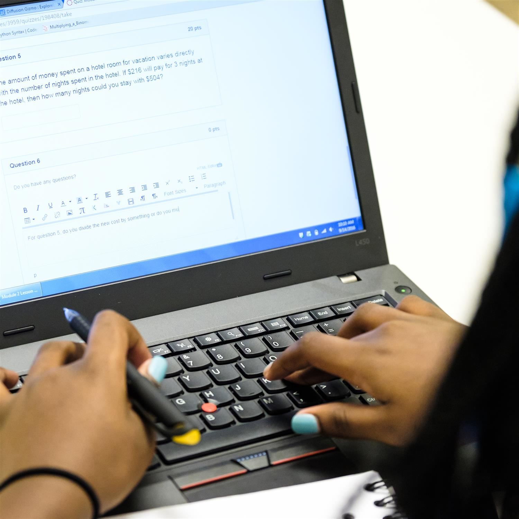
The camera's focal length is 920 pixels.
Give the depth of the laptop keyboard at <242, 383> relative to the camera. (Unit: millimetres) 624 mm.
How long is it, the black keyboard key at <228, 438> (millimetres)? 84 mm.
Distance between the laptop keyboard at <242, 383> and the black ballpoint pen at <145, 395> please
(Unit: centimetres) 11.1 cm.
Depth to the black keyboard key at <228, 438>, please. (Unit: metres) 0.581 m.
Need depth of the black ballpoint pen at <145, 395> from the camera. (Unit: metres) 0.528 m.
